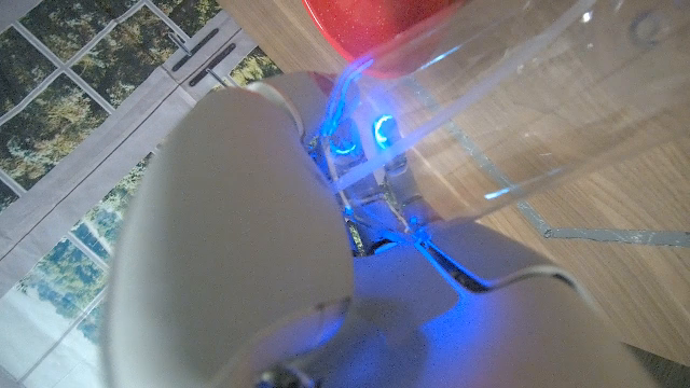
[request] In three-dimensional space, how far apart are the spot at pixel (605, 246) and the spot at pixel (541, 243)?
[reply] 7 centimeters
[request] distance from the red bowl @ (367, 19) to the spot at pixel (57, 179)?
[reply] 59 centimeters
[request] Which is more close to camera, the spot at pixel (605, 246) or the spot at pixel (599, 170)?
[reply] The spot at pixel (599, 170)
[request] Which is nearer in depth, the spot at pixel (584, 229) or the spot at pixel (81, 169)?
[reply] The spot at pixel (584, 229)
